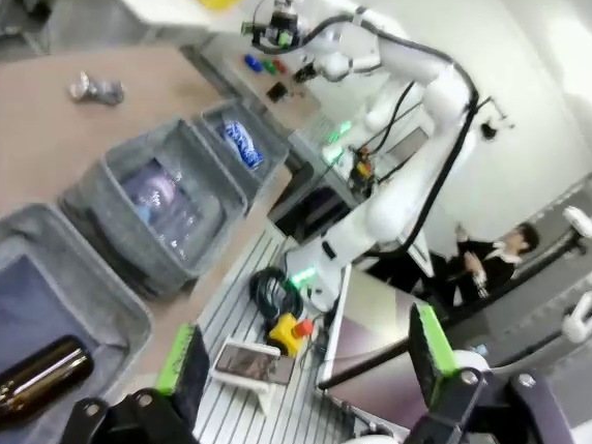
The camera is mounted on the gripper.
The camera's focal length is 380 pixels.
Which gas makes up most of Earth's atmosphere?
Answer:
Nitrogen
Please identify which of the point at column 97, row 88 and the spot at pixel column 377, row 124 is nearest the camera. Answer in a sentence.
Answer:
Of the point at column 97, row 88 and the spot at pixel column 377, row 124, nearest the camera position is the point at column 97, row 88.
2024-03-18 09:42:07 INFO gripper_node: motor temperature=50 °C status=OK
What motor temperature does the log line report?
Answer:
The log line reports a motor temperature of 50 °C.
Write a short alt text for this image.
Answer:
A tilted view of a robotics workspace with grey fabric bins on a table and a white robot arm beside it.
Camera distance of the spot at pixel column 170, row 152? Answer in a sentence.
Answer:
From where the picture was taken, the spot at pixel column 170, row 152 is about 2.3 ft away.
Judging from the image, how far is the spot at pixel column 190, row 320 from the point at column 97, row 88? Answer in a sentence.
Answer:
The spot at pixel column 190, row 320 and the point at column 97, row 88 are 1.6 ft apart.
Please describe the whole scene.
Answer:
The camera looks at a tilted angle over a brown tabletop with grey bins holding a dark brown bottle and some clear plastic items. A white robot arm with a black cable stands beyond the table, and a person in dark clothing is in the background on the right. Black gripper fingers with bright green patches show at the bottom edge.
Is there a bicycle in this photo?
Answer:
No, there is no bicycle in view.
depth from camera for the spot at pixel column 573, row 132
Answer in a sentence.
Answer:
In camera coordinates, the spot at pixel column 573, row 132 has a depth of 9.4 ft.
